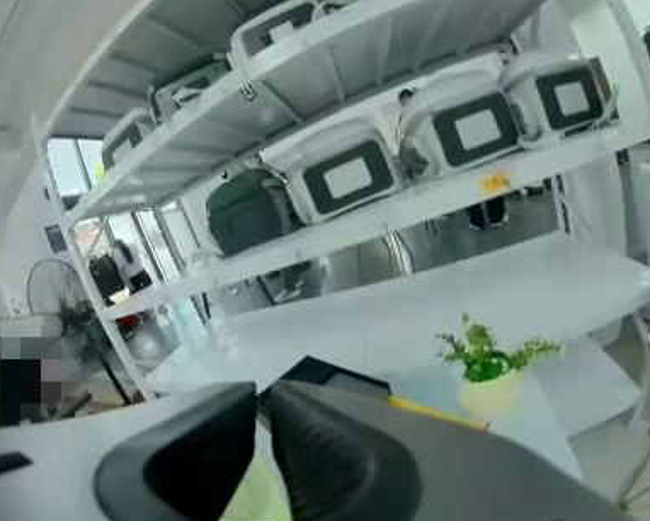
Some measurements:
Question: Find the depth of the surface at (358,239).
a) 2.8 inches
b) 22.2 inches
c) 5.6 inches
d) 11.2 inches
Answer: b) 22.2 inches

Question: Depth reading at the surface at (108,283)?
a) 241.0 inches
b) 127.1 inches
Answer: b) 127.1 inches

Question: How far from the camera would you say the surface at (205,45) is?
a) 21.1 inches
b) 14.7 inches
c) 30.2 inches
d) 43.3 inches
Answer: c) 30.2 inches

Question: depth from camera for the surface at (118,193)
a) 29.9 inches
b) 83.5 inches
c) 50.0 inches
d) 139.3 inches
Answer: a) 29.9 inches

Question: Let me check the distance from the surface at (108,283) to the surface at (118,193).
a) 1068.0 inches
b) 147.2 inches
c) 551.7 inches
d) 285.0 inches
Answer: b) 147.2 inches

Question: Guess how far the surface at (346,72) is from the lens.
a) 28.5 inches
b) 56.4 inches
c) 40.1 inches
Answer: a) 28.5 inches

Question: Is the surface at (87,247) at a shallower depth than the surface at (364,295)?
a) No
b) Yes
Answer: a) No

